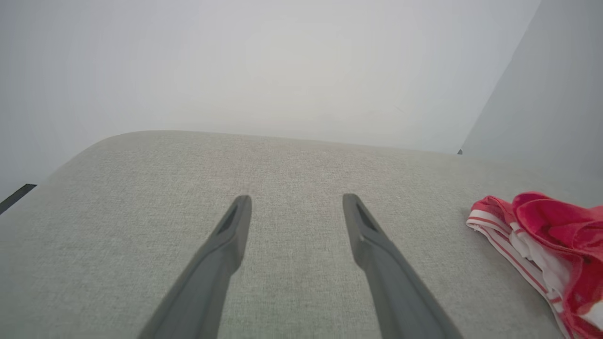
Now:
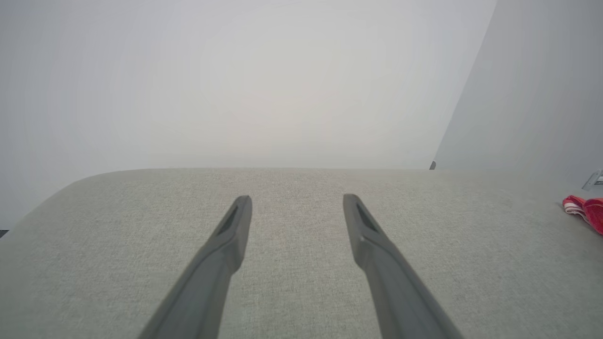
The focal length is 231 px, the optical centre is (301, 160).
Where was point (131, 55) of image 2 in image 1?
[165, 16]
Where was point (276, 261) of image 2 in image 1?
[308, 221]
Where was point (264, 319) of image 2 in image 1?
[299, 272]
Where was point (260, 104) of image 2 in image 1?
[289, 75]
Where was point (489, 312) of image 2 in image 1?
[521, 290]
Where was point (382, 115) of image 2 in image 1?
[413, 95]
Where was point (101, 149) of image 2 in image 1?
[130, 110]
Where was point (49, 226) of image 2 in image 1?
[87, 174]
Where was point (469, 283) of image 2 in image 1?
[502, 261]
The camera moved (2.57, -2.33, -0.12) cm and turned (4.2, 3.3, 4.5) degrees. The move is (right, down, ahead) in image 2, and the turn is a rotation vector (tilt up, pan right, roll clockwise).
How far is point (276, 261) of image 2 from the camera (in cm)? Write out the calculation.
Match in image 1: (308, 221)
Lens distortion: small
Without the rotation = (308, 221) rotated by (-4.2, -3.3, -4.5) degrees = (300, 239)
Shift in x = 300 - 276 = 24 px
Pixels from centre = 300 - 301 = -1 px
Depth = (focal length · move right - pixels from centre · move ahead) / shift = (231 · 2.57 - (-1) · (-0.12)) / 24 = (593.67 - 0.12) / 24 = 593.55 / 24 = 24.7 cm
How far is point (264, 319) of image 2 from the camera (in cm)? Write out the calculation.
Match in image 1: (299, 272)
Lens distortion: small
Without the rotation = (299, 272) rotated by (-4.2, -3.3, -4.5) degrees = (295, 294)
Shift in x = 295 - 264 = 31 px
Pixels from centre = 295 - 301 = -6 px
Depth = (focal length · move right - pixels from centre · move ahead) / shift = (231 · 2.57 - (-6) · (-0.12)) / 31 = (593.67 - 0.72) / 31 = 592.95 / 31 = 19.1 cm
